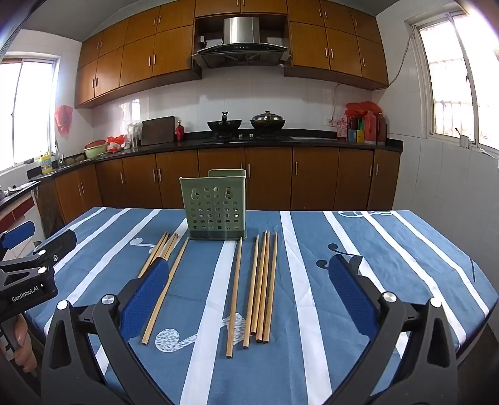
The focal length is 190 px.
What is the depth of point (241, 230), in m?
0.413
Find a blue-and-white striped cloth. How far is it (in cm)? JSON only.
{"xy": [316, 343], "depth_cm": 18.0}
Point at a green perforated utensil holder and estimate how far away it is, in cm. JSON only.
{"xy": [215, 198], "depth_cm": 38.2}
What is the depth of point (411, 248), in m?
0.333
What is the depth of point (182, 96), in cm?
179.7
